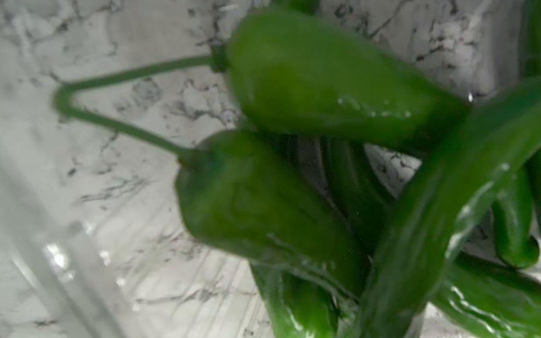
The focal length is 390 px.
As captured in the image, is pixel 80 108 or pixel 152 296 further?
pixel 152 296

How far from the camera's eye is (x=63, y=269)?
5.77 inches

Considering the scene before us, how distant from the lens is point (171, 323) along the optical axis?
0.15m

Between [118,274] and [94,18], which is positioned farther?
[118,274]

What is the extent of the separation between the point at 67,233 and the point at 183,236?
0.120ft

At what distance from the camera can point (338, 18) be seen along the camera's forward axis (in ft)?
0.30

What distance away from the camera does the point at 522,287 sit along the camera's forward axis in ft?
0.31

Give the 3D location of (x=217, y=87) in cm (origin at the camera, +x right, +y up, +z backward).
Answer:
(-1.2, 2.0, -10.6)

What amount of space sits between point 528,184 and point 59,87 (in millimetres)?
122

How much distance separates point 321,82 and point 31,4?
7.7 centimetres

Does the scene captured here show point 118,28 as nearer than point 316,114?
No

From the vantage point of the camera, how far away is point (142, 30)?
10.3 cm

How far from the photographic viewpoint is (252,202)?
7.8 centimetres

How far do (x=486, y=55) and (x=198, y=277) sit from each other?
0.359 feet

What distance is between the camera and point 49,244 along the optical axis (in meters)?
0.14

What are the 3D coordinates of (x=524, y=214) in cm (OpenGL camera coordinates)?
(6.3, -1.1, -8.8)

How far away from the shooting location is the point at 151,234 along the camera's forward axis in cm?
13.3
